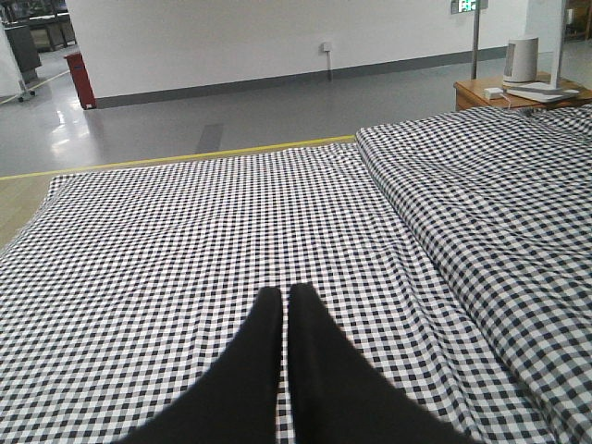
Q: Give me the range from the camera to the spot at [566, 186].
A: The camera is 35.5 in from the spot at [566, 186].
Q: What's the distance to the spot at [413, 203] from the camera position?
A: It's 39.0 in away.
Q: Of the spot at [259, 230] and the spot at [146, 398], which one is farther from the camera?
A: My answer is the spot at [259, 230].
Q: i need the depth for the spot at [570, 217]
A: Somewhere near 31.8 in.
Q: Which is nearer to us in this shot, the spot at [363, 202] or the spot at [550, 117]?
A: The spot at [363, 202] is nearer the lens.
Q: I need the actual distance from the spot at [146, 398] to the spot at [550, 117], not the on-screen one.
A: Best guess: 53.3 in.
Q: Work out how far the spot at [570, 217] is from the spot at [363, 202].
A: Close to 17.7 in.
